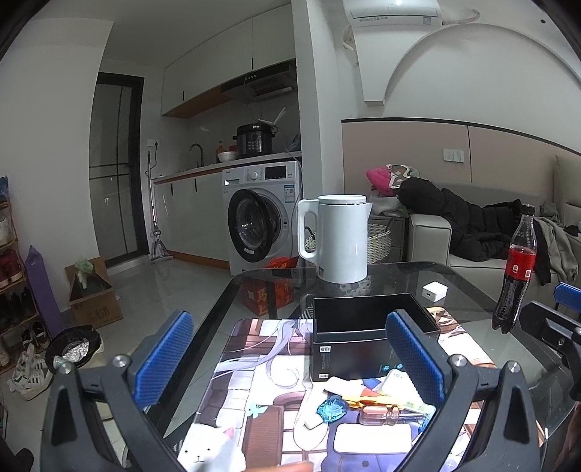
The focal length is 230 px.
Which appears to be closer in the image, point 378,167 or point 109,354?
point 109,354

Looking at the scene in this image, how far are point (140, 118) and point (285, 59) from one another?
170.4 centimetres

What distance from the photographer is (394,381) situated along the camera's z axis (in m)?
0.228

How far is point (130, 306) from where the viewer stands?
1268 mm

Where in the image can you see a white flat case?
[372, 437]

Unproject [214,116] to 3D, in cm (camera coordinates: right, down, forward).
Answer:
(-83.9, -134.1, 223.0)

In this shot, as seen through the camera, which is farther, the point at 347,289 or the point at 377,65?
the point at 377,65

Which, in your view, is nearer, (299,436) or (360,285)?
(299,436)

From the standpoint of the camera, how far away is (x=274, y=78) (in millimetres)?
1582

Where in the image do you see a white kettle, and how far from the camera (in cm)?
[339,238], 57.2 cm

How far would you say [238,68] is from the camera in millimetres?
1566

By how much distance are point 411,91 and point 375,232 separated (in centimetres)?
120.6

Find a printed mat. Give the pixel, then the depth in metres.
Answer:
(254, 370), 0.294 metres

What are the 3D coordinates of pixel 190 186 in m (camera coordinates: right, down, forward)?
(-0.909, -0.453, 1.933)

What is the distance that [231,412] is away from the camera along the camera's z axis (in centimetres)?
21.4

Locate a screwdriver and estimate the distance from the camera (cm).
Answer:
(382, 413), 18.0 cm

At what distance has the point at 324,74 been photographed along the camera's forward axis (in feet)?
4.229

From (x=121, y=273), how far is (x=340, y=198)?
2302 mm

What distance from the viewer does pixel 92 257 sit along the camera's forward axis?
117.2 centimetres

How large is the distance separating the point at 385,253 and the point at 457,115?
50.79 inches

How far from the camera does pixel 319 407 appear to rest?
21.2cm

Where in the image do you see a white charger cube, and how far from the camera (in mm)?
[435,291], 444 mm

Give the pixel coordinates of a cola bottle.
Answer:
[517,268]
